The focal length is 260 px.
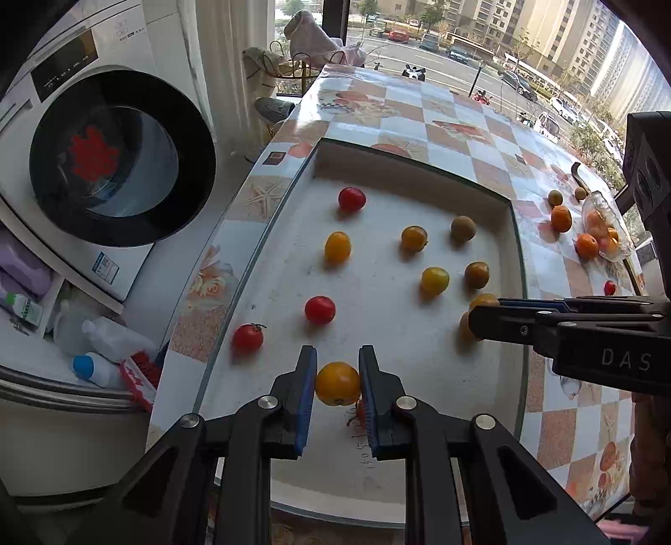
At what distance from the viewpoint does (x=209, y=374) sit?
0.133 m

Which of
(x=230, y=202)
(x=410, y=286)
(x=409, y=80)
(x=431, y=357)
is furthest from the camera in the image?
(x=230, y=202)

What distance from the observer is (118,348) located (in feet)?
1.613

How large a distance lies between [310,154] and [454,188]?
0.145 m

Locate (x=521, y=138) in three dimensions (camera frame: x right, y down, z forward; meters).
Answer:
(0.364, -0.294, 0.354)

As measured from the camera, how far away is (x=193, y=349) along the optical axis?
6.69 inches

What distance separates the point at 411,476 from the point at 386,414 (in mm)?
25

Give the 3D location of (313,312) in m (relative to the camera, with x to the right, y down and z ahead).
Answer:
(-0.016, 0.017, 0.168)

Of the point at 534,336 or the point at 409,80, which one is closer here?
the point at 534,336

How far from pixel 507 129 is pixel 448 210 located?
342mm

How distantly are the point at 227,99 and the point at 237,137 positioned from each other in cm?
20.6

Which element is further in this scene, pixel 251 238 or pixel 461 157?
pixel 461 157

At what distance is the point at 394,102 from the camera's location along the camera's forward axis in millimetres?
346

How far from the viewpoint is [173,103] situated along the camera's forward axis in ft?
0.936

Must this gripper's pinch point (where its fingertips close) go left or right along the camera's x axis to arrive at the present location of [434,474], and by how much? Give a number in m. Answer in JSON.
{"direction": "right", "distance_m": 0.024}

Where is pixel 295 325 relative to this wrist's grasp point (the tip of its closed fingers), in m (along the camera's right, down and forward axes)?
(-0.030, -0.007, 0.049)

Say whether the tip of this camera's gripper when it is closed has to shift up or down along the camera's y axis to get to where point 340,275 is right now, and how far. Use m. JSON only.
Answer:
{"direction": "up", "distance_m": 0.043}

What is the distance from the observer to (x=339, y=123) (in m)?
0.297

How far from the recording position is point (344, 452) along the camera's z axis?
0.476ft

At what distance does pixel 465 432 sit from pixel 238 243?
0.687 feet

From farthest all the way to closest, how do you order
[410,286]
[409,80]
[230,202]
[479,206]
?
1. [230,202]
2. [409,80]
3. [479,206]
4. [410,286]

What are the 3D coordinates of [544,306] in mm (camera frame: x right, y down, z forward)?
(119, 11, 114)

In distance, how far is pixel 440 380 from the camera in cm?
17.0

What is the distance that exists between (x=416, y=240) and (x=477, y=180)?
0.546 ft

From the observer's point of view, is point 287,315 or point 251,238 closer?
point 287,315

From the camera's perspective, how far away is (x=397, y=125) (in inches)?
12.15

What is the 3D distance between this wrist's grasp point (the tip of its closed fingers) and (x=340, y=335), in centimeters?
4.8
